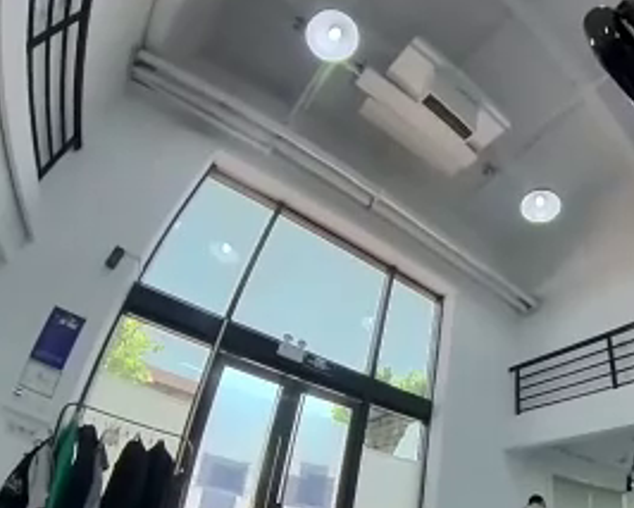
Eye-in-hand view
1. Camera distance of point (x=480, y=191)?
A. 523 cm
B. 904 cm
A
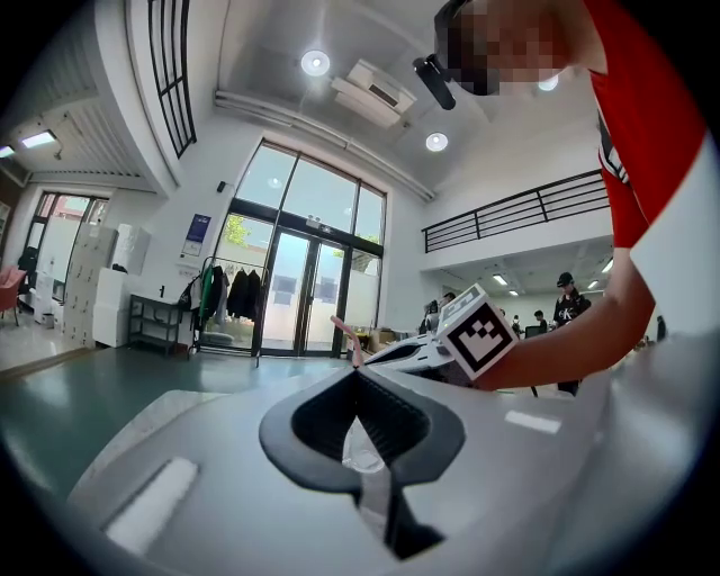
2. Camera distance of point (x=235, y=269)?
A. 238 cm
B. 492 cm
A
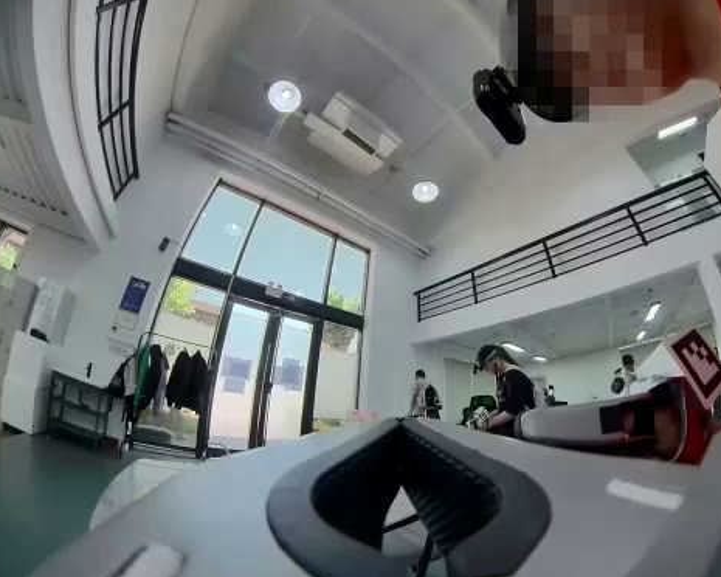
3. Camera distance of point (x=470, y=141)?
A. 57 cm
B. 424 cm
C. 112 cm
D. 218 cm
B
